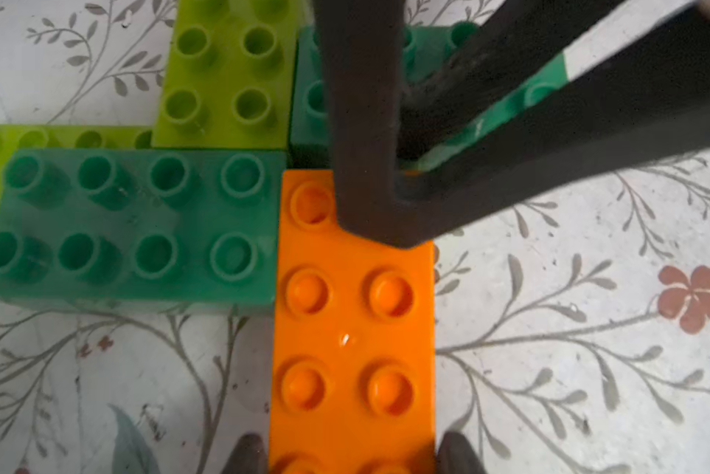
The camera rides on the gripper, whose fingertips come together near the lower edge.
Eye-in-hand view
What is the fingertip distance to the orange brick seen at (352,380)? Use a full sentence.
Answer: From the fingertips, the distance to the orange brick seen at (352,380) comes to 0.020 m.
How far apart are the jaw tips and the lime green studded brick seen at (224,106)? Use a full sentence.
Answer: The straight-line distance between the gripper tips and the lime green studded brick seen at (224,106) is 0.074 m.
